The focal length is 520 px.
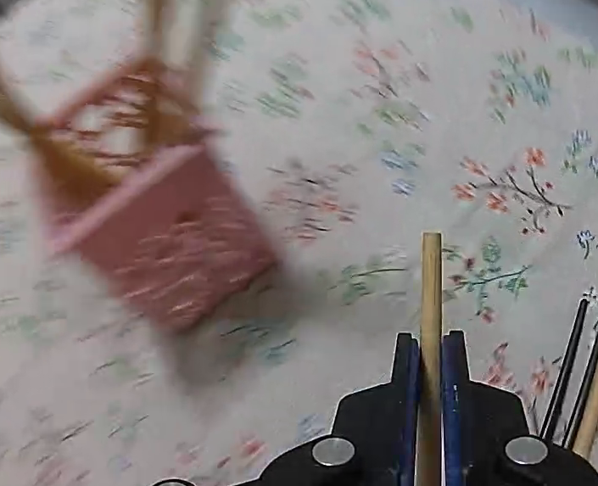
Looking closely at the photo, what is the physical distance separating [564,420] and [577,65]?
19.9 cm

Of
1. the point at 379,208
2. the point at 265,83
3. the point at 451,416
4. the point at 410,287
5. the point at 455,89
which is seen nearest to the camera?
the point at 451,416

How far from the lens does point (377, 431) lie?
8.8cm

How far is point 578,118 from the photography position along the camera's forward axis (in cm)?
23.9

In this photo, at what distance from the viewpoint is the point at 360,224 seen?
244mm

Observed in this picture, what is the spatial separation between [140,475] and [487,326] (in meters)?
0.169

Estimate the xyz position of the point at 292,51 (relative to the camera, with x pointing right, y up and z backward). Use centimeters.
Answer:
(-0.8, 12.0, -31.6)

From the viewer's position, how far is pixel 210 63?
0.329 m

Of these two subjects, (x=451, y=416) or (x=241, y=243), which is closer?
(x=451, y=416)

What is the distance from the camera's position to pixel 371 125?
271mm

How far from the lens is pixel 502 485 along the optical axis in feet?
0.232

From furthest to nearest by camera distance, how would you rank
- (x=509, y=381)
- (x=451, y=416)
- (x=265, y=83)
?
(x=265, y=83)
(x=509, y=381)
(x=451, y=416)

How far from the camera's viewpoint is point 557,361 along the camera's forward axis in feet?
0.620

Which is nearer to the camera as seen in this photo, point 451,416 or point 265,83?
point 451,416

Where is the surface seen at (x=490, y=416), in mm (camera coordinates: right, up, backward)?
(33, -32, -86)

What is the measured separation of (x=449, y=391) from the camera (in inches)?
3.86

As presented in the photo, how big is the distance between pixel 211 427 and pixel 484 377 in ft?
0.388

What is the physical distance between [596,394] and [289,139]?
7.82 inches

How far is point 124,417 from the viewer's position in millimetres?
230

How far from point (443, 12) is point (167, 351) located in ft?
0.842

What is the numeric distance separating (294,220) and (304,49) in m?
0.125

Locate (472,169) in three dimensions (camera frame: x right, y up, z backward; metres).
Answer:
(0.084, 0.036, -0.242)

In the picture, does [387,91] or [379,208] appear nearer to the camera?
[379,208]
